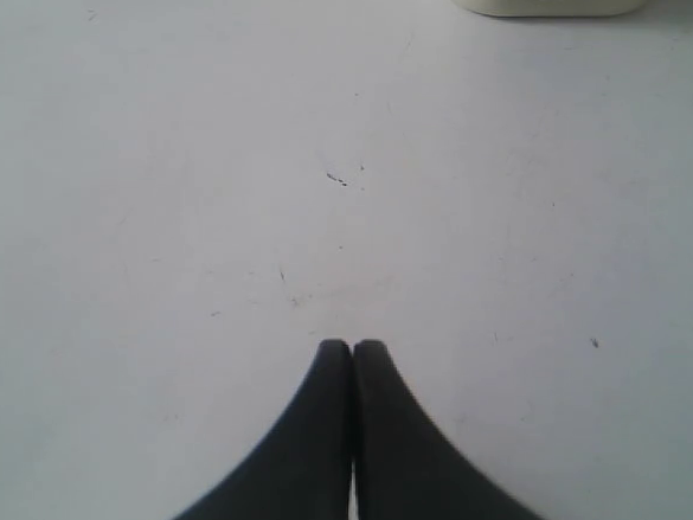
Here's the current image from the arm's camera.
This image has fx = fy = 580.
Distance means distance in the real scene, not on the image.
(1) How much is the distance from point (690, 359) to point (494, 428)? No need to be exact.
Solution: 7cm
(2) As seen in the photo, which lies farther from the camera: point (494, 428) or point (199, 5)?
Solution: Point (199, 5)
(3) Is point (358, 212) more in the foreground than point (690, 359)?
Solution: Nope
(4) Looking at this photo, is point (217, 430) or point (377, 276) farther from where the picture was taken?
Solution: Point (377, 276)
(5) What's the distance to point (640, 335) from the camera position? No need to be exact.
Solution: 21cm
(6) how far away is point (199, 5) from point (640, 335)
No need to be exact.
Solution: 30cm
